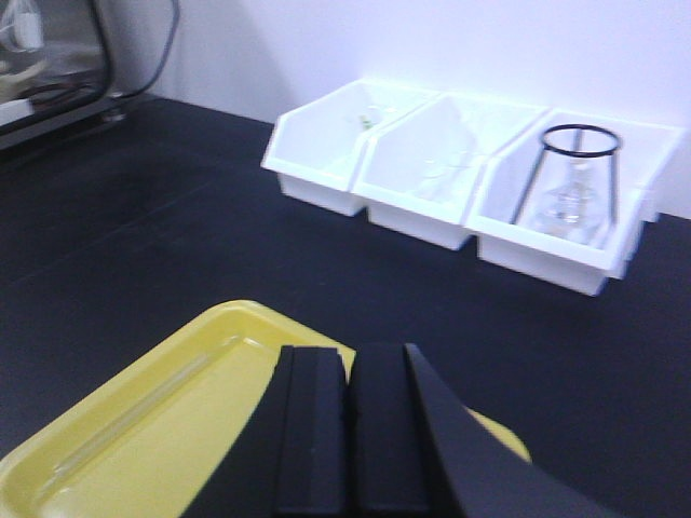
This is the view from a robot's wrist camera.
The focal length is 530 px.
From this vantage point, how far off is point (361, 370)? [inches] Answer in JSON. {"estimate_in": 4.3}
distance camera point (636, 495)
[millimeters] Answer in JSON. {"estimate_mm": 381}
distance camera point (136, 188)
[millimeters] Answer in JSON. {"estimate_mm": 863}
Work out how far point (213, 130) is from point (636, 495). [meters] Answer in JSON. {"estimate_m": 0.918}
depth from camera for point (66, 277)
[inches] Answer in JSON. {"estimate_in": 26.2}
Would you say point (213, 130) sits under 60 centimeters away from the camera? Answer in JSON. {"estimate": false}
